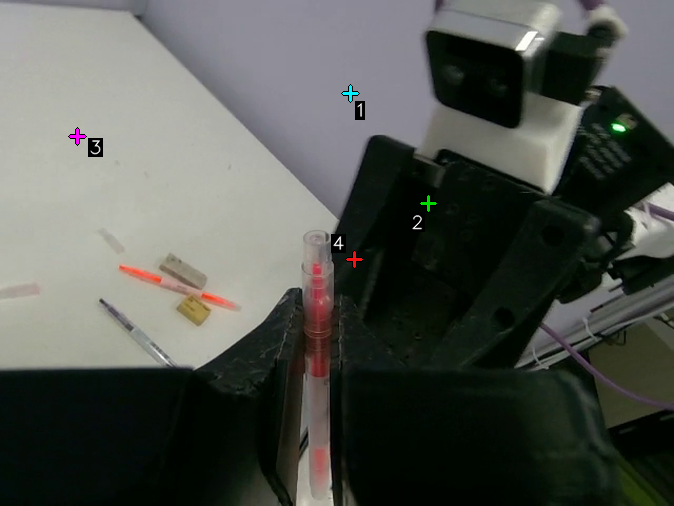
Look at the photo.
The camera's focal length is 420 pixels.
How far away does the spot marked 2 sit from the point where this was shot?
It's 18 centimetres away.

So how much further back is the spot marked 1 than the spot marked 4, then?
It's 54 centimetres farther away.

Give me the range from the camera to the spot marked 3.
52 centimetres, roughly.

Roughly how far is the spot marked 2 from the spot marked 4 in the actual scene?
Around 4 centimetres.

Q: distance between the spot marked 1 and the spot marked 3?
Best guess: 42 centimetres.

